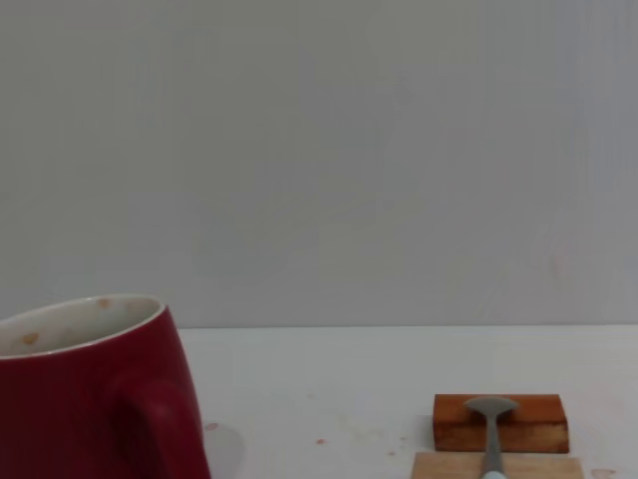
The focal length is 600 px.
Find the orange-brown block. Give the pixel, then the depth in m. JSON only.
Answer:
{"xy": [500, 422], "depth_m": 0.285}

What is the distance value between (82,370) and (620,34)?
35.8cm

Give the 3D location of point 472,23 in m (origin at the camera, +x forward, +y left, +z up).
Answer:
(0.394, -0.095, 0.141)

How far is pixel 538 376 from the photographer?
36.2 cm

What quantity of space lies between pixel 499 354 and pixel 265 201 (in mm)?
202

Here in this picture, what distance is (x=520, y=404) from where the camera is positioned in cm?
29.5

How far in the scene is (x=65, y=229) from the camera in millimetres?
514

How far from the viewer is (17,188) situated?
1.689 ft

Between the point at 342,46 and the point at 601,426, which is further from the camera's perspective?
the point at 342,46

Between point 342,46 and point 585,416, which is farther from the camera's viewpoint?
point 342,46

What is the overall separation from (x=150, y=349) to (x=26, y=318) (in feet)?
0.243

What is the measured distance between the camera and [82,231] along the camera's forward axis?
511 mm

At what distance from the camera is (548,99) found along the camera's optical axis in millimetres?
397

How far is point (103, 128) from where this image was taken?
0.476 m

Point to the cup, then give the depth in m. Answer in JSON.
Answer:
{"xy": [94, 395], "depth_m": 0.226}

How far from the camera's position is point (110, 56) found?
45.7 cm

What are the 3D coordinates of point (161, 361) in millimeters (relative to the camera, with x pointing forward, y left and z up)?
(243, 66, -48)

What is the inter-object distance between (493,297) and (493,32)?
0.601 feet

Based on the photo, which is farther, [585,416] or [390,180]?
[390,180]

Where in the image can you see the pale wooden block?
[544,467]
